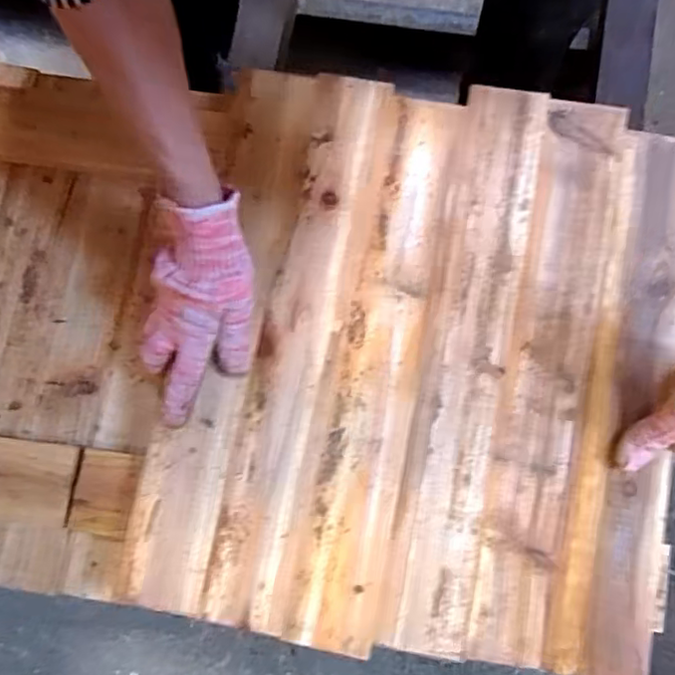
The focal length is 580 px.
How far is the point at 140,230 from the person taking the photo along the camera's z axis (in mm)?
588

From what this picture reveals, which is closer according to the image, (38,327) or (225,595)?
(225,595)

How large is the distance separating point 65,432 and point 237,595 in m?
0.22

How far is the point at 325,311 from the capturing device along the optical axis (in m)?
0.51

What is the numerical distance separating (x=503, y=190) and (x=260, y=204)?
8.56 inches

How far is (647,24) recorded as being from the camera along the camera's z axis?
762 mm

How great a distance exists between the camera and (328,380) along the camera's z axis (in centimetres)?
49.5

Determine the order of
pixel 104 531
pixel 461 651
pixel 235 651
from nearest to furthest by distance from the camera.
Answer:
1. pixel 461 651
2. pixel 104 531
3. pixel 235 651

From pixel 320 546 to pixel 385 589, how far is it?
2.50 inches

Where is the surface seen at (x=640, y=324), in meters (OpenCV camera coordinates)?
(0.261, -0.010, 0.490)

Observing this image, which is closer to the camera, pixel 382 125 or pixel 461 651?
pixel 461 651

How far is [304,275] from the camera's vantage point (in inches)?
20.61

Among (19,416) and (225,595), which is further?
(19,416)

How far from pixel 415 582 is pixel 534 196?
349mm

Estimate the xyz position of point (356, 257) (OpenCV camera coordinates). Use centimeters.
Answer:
(1.9, -6.8, 52.4)

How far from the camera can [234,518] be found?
471 mm

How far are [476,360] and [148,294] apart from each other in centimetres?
31.4

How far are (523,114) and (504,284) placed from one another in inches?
6.36

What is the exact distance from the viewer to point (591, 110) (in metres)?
0.54

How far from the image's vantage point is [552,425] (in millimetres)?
471

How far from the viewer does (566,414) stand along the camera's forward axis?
0.47 meters

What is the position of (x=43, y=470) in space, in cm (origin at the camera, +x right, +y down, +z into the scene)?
(-25.6, 11.9, 51.2)

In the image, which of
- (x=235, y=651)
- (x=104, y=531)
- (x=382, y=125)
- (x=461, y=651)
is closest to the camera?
(x=461, y=651)
